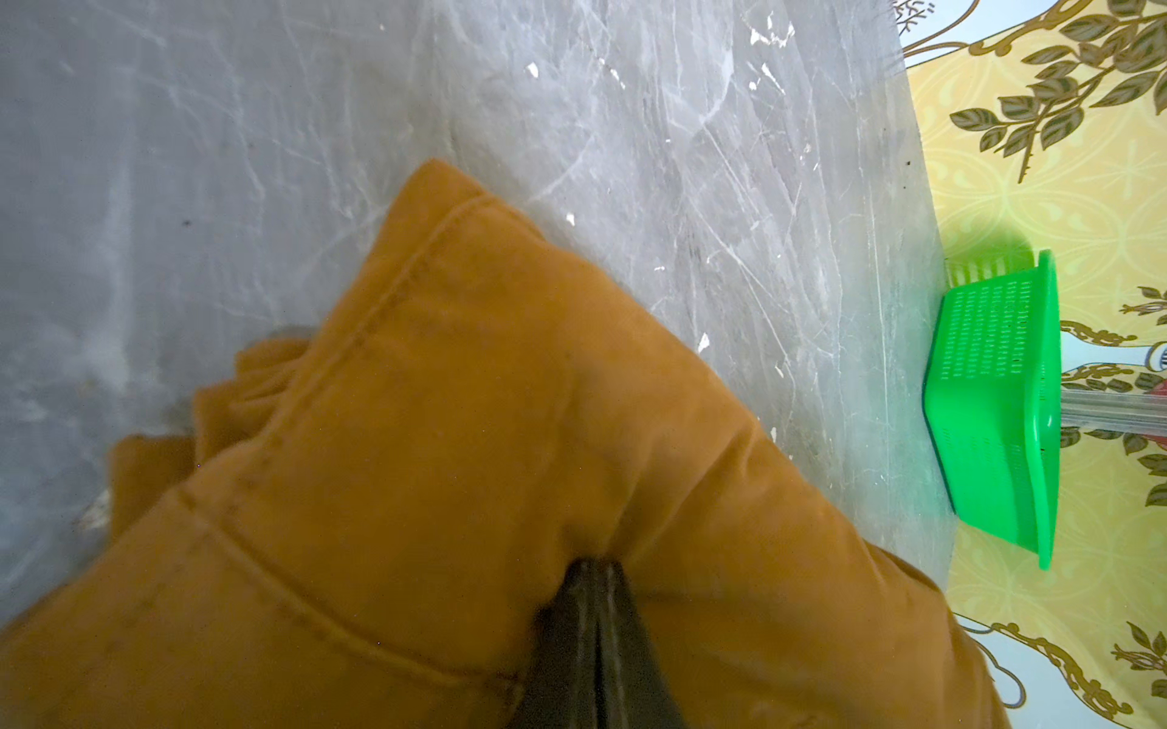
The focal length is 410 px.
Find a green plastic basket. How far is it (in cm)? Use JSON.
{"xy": [994, 370], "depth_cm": 44.4}
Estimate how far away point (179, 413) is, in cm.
8.9
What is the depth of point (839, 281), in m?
0.303
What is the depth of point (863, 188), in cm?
32.5
